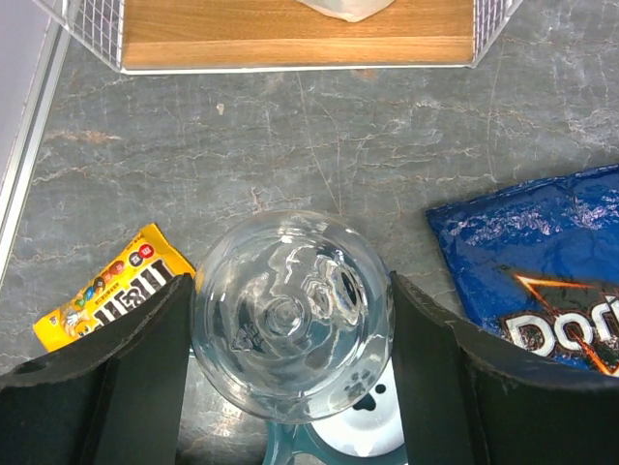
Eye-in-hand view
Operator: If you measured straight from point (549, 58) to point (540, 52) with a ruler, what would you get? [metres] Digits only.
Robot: 0.009
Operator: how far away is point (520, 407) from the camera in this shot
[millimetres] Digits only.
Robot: 59
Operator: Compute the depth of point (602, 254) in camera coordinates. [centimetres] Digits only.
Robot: 30.5
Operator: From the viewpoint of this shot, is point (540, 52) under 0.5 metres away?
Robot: yes
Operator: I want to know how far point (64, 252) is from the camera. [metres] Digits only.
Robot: 0.360
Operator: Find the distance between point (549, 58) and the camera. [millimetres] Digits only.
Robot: 340
